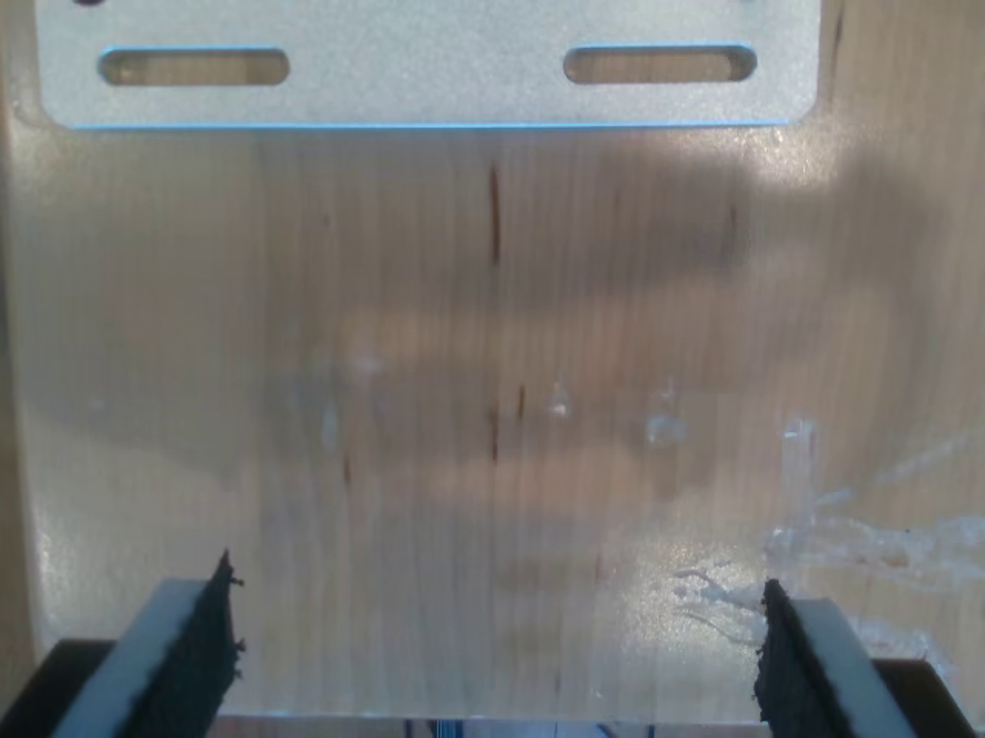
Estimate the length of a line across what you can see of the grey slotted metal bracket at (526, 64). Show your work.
Real size: about 12.2 cm
Endpoints: (37, 64), (818, 64)
Size in pixels = 818 - 37 = 781 px
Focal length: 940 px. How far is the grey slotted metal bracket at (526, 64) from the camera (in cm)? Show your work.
Distance = focal length * real size / size in pixels = 940 * 12.2 / 781 = 14.7 cm
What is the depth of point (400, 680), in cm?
17.2
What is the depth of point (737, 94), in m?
0.15
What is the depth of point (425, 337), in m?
0.16
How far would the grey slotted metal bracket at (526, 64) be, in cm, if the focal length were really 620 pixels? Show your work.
Distance = focal length * real size / size in pixels = 620 * 12.2 / 781 = 9.7 cm
